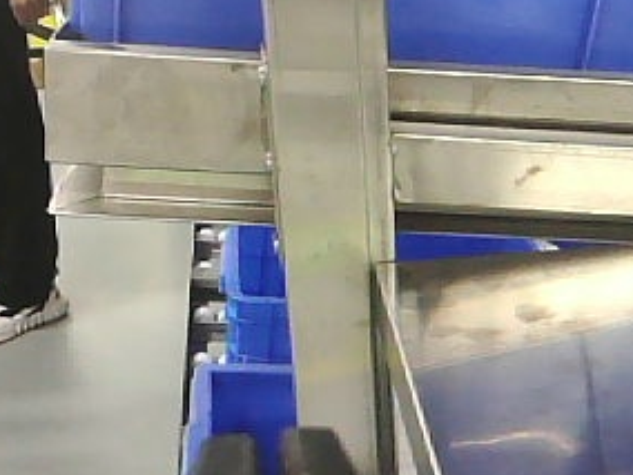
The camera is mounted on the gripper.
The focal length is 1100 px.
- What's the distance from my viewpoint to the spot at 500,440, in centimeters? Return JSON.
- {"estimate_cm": 45.2}
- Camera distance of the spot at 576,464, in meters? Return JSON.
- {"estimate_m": 0.431}
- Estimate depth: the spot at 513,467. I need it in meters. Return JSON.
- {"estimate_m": 0.430}
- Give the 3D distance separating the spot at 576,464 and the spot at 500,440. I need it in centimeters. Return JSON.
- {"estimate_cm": 3.3}
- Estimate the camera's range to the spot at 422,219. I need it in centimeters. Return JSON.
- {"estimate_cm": 67.8}
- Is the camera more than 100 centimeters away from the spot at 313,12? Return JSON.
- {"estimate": false}
